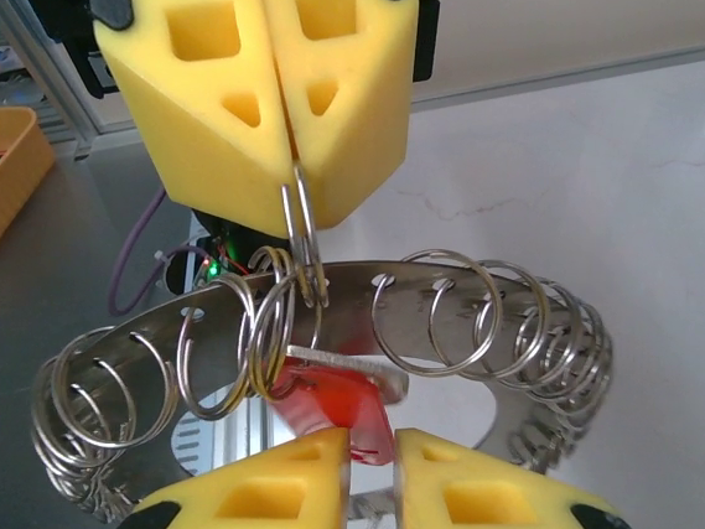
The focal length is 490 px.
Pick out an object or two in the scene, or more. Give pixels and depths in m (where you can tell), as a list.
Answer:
- yellow basket [0,169]: 0.579 m
- keyring [306,259]

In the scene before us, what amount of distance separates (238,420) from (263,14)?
38.1 centimetres

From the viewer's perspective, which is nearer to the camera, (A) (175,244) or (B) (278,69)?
(B) (278,69)

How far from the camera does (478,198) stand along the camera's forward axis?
534 millimetres

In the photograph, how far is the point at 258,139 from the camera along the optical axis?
0.068 metres

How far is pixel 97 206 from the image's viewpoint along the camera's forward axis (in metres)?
0.611

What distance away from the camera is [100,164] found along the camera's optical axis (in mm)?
667

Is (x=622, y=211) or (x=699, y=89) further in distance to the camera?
(x=699, y=89)

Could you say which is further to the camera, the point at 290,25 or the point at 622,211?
the point at 622,211

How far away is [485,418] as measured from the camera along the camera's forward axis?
0.379 metres

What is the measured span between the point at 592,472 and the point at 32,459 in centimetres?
44.7

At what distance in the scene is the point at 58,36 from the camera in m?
0.120

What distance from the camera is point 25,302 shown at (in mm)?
522

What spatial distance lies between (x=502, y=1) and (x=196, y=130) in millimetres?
716

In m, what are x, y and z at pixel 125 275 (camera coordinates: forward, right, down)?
(0.528, -0.244, 0.012)

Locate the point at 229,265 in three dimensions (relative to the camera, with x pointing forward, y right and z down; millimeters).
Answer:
(488, -122, 1)

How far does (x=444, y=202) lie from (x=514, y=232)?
3.35 inches

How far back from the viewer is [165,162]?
8.4cm
